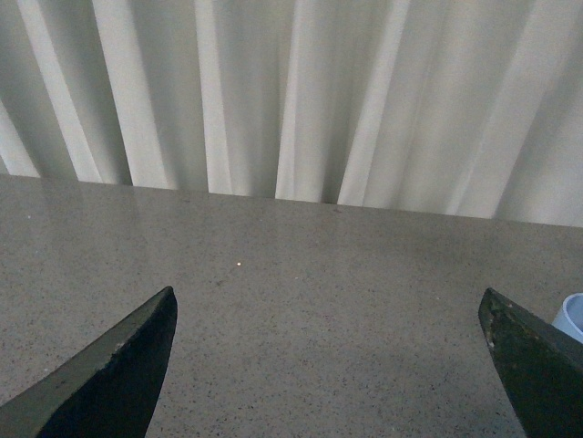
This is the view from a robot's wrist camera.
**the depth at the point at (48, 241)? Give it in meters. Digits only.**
0.573

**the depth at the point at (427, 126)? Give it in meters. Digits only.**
0.587

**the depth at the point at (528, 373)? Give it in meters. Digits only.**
0.080

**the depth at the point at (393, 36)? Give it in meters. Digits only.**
0.492

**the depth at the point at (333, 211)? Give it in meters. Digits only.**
0.675

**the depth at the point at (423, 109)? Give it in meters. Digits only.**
0.575

